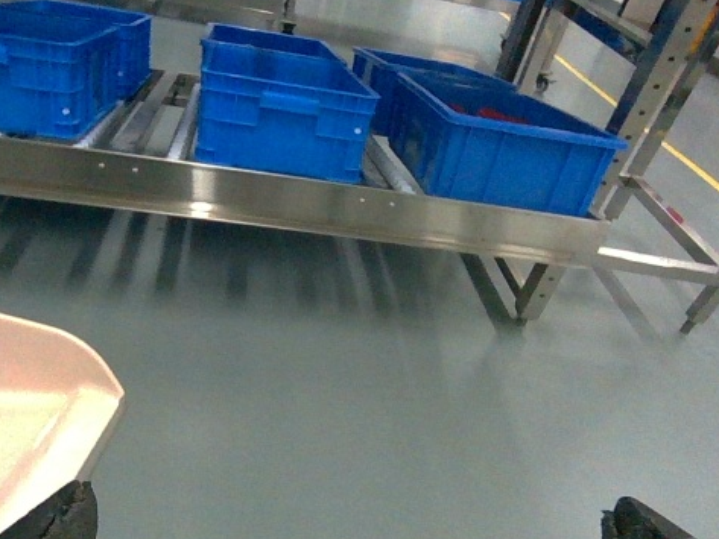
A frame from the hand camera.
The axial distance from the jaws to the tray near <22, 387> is 15.4 cm.
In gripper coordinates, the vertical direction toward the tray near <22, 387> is down.
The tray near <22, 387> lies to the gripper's left.
